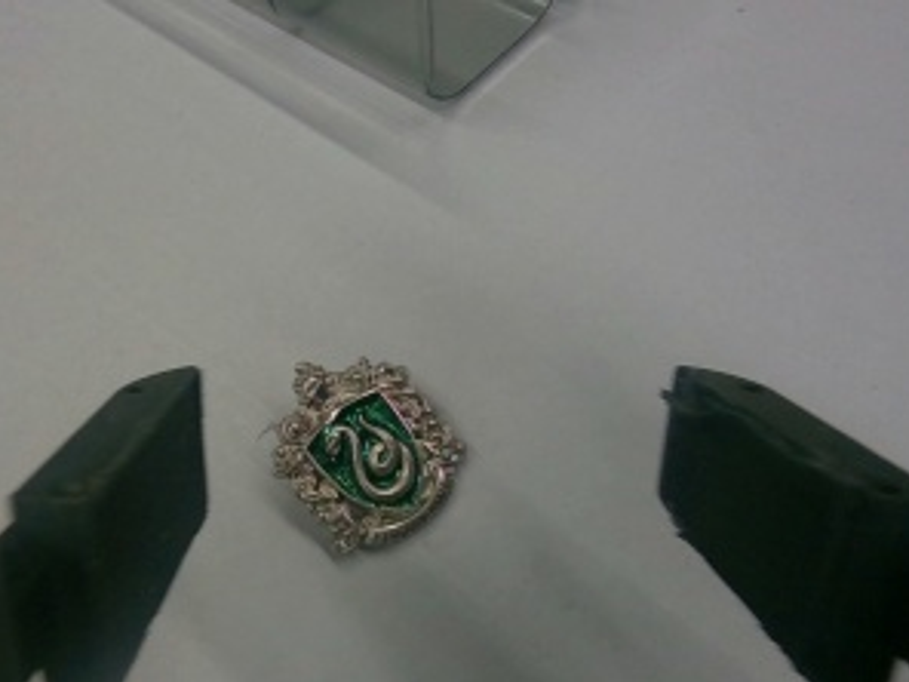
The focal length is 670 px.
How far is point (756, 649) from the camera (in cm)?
11.7
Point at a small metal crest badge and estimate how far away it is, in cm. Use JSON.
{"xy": [366, 453], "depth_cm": 13.0}
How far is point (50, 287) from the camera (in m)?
0.170
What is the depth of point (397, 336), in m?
0.152
